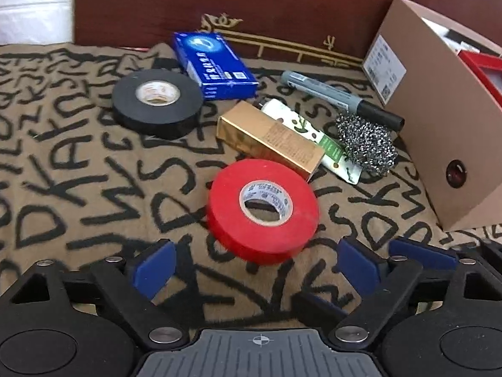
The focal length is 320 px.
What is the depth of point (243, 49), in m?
0.378
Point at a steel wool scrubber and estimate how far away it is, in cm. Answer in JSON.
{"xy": [367, 142], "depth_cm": 25.4}
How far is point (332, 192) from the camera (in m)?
0.251
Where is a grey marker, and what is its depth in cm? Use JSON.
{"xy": [339, 98], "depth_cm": 28.3}
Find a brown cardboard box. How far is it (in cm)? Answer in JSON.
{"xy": [470, 142], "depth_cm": 23.5}
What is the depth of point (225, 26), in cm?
35.2
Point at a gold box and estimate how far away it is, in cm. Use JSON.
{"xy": [271, 138], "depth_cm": 23.8}
